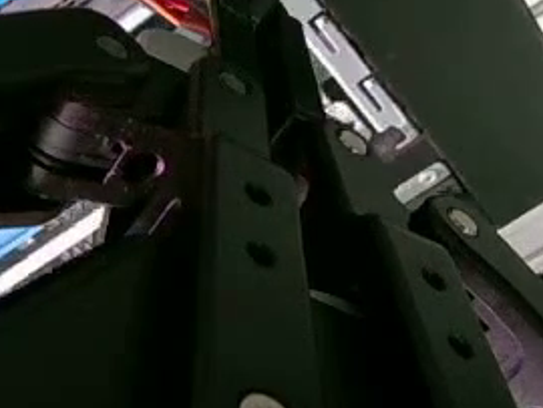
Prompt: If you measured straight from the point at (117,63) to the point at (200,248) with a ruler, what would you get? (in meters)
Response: 0.037 meters

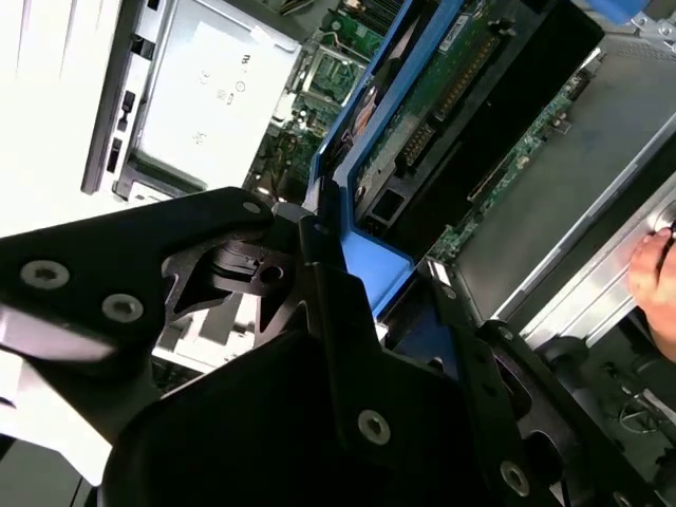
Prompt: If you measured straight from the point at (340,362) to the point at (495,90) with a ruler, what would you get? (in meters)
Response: 0.087 meters

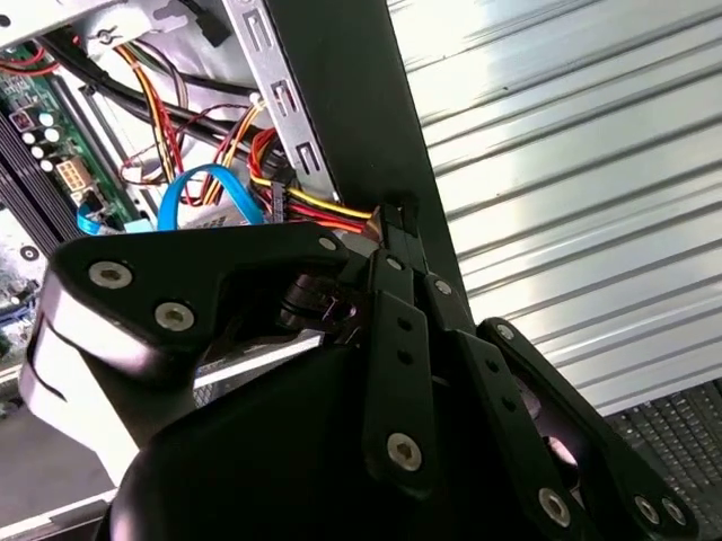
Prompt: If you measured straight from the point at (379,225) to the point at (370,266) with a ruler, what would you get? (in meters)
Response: 0.033 meters

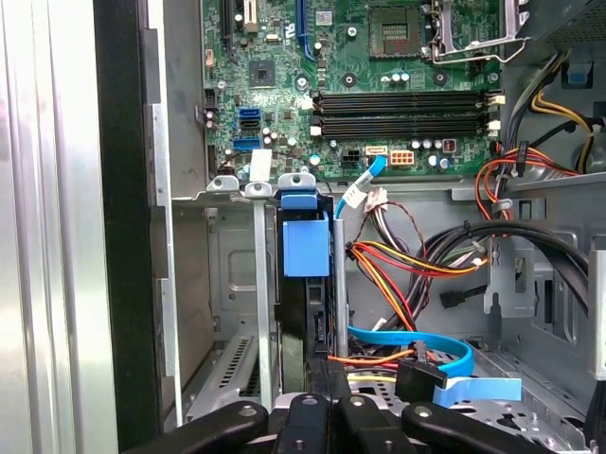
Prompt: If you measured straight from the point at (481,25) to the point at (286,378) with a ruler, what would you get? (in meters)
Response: 0.313 meters

